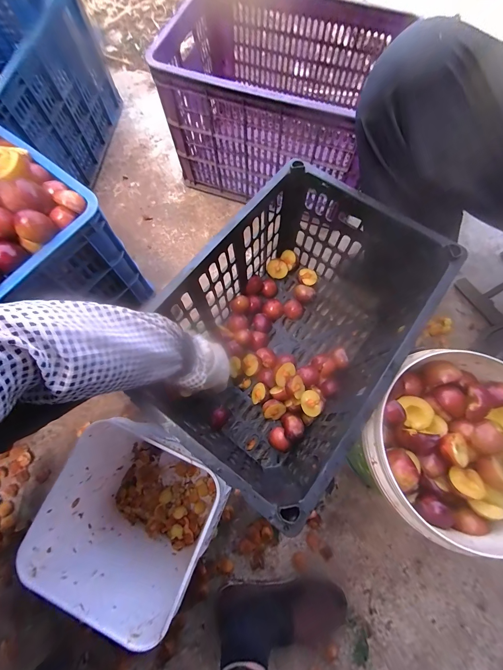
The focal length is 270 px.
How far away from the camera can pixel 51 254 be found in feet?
1.411

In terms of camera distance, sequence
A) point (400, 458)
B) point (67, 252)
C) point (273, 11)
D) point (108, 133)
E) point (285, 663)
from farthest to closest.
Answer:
1. point (108, 133)
2. point (273, 11)
3. point (285, 663)
4. point (67, 252)
5. point (400, 458)

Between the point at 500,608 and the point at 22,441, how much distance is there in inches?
40.58

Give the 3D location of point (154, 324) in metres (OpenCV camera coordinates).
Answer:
(-0.118, -0.013, 0.331)

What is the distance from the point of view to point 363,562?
0.546m

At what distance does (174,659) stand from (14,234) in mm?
783

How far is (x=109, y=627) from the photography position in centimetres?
33.7

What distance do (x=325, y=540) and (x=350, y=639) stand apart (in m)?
0.164

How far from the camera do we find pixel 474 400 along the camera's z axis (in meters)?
0.391

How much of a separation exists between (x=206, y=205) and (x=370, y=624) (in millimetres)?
1058

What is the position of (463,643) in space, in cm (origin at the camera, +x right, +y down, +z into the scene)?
(39.3, 57.4, 50.6)

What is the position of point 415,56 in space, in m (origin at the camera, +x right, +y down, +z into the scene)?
(0.211, -0.359, 0.350)

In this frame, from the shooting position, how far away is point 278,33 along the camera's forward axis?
0.701 metres

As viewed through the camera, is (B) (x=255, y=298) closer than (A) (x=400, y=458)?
No

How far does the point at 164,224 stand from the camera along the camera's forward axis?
81.4 centimetres

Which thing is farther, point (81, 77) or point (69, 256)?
point (81, 77)

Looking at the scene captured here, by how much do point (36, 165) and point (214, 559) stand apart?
784mm

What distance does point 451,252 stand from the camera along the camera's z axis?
419 millimetres

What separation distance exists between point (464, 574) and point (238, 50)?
4.469 feet

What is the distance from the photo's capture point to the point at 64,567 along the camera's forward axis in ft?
1.270

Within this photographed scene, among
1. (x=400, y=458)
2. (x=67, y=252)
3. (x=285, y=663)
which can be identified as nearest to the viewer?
(x=400, y=458)

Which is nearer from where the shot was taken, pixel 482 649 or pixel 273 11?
pixel 482 649

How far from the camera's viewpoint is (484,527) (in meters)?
0.380
